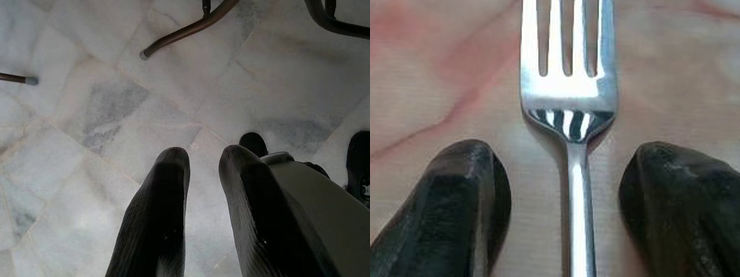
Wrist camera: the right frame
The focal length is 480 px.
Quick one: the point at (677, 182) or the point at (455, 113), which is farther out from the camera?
point at (455, 113)
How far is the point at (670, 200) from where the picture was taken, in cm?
8.0
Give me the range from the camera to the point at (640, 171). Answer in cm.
9.5
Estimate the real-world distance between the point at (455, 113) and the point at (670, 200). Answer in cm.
6.5
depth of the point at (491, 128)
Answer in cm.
12.1
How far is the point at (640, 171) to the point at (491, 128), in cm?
4.2
